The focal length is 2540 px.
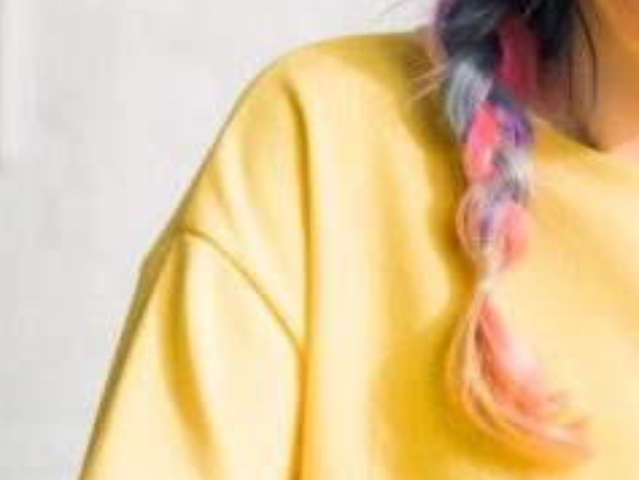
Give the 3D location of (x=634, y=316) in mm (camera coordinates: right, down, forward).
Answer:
(187, 46, 1500)

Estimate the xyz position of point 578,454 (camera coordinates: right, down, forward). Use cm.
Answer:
(15, 12, 146)

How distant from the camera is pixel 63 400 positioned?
3291 mm

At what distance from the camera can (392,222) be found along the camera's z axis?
1.51m

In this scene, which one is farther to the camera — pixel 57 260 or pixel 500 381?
pixel 57 260

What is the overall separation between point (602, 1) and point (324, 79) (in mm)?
179

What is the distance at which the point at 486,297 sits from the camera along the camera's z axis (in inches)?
57.7

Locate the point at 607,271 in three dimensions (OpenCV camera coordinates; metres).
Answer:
(0.17, 0.02, 1.51)

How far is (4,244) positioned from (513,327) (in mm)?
1909

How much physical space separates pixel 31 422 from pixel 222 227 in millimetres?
1886

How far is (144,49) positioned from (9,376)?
0.46m

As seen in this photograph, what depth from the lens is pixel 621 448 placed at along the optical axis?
1479 millimetres

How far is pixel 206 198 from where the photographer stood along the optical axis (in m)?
1.49

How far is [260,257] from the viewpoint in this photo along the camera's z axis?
1.47 m

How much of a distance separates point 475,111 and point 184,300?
21 cm

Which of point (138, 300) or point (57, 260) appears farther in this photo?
point (57, 260)

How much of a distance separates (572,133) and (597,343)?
5.5 inches

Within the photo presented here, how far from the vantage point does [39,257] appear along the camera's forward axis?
10.8ft

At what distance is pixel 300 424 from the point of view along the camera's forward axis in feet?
4.92

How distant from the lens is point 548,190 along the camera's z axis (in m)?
1.53
